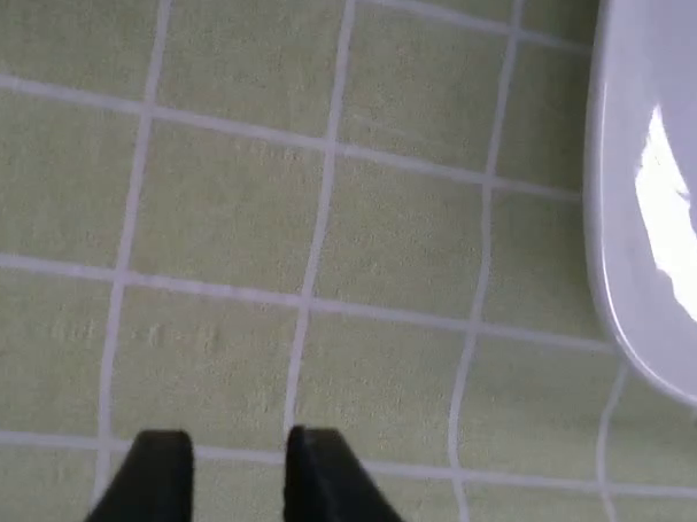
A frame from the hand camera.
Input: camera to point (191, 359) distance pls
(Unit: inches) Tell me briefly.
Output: The camera is separated from point (191, 359) by 9.3 inches.
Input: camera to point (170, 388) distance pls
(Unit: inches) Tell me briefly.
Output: The camera is separated from point (170, 388) by 9.2 inches.
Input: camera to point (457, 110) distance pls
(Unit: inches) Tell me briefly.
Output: The camera is separated from point (457, 110) by 10.5 inches.
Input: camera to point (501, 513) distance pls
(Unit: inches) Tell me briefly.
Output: The camera is separated from point (501, 513) by 10.9 inches.
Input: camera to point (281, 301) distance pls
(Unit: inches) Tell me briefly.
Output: The camera is separated from point (281, 301) by 9.7 inches.
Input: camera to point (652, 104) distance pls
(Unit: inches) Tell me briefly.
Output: The camera is separated from point (652, 104) by 11.4 inches.
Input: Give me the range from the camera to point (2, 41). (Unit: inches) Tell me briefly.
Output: The range from the camera to point (2, 41) is 8.4 inches.
